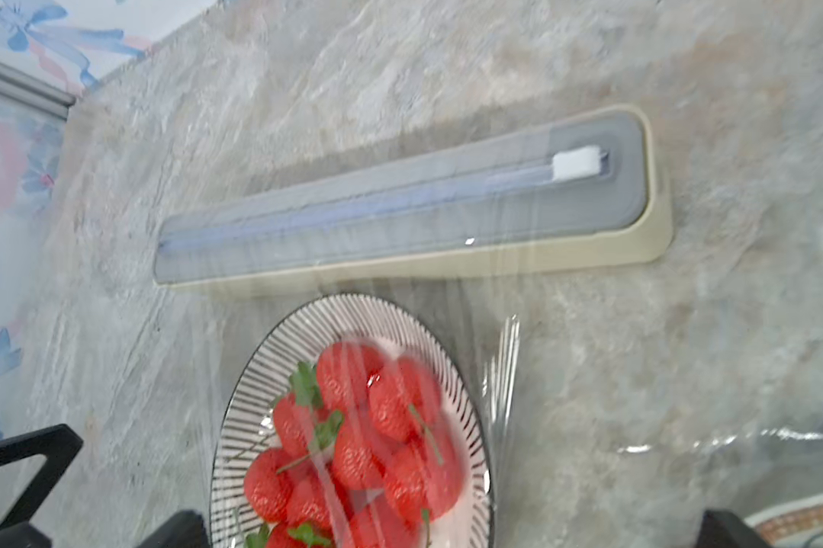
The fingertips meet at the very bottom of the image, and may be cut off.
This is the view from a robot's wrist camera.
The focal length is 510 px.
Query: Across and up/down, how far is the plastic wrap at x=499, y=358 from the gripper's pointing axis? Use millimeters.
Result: 18 mm to the right, 95 mm down
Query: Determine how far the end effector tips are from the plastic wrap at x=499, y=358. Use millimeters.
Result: 197 mm
